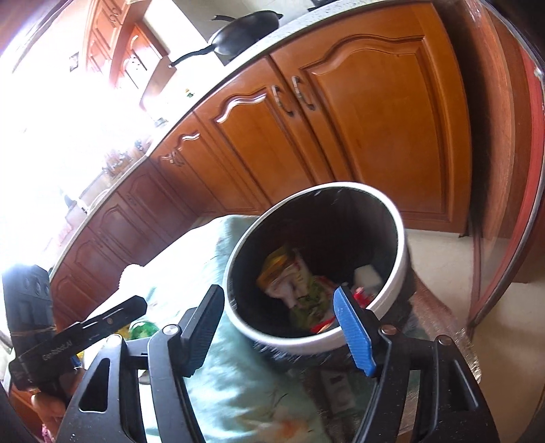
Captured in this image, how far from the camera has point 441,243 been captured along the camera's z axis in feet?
1.895

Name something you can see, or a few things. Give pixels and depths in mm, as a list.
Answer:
- white-rimmed trash bin (402, 245): 147 mm

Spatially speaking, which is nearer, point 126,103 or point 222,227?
point 222,227

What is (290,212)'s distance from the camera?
0.963 feet

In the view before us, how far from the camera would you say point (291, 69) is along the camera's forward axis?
431 mm

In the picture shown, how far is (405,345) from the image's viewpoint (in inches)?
2.39

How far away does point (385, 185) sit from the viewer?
58.8 centimetres

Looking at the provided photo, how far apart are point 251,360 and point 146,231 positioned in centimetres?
158.8

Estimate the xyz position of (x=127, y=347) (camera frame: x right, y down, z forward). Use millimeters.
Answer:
(-63, 48, 62)

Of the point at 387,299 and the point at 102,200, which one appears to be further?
the point at 102,200

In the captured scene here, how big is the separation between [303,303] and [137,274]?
0.329 meters

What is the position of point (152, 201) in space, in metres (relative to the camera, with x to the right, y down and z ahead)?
(-0.975, -0.257, 1.427)

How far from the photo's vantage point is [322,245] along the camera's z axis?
31.3cm

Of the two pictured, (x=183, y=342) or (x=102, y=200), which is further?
(x=102, y=200)

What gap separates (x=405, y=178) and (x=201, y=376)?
2.176 feet

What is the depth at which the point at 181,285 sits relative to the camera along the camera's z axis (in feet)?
1.062

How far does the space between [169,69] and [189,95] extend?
0.306 metres

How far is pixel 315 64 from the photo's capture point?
0.393 meters
